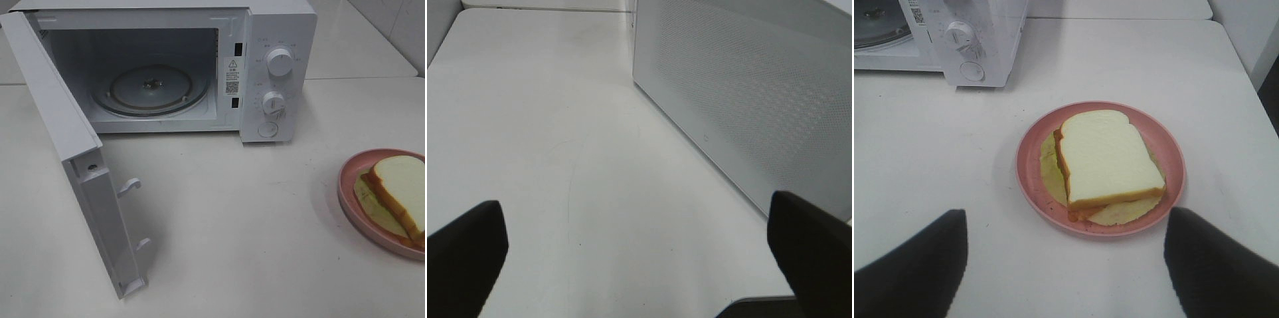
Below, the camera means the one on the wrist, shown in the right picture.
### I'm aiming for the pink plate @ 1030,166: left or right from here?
I'm going with left.

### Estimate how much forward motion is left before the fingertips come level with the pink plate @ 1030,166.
Roughly 294mm.

